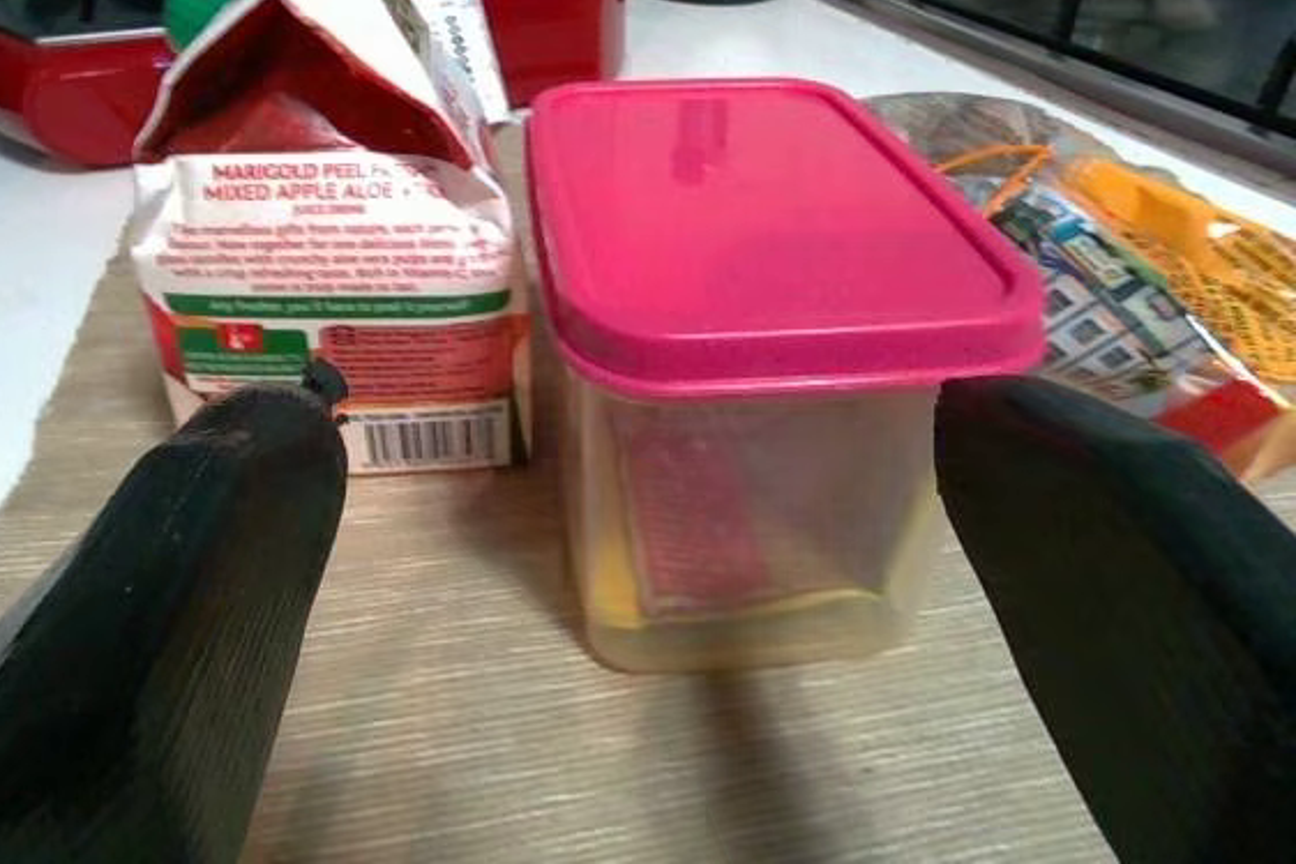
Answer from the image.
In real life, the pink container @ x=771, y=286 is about 103 millimetres long.
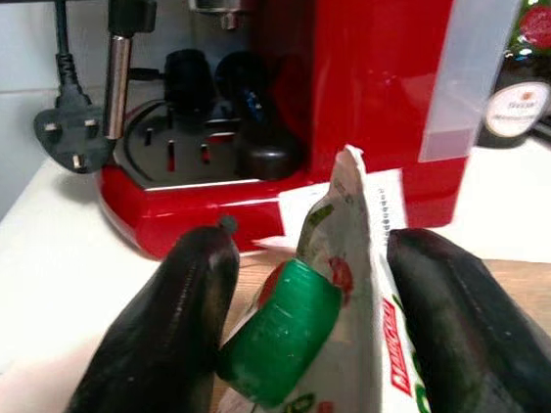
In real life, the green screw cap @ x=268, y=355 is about 29 millimetres long.
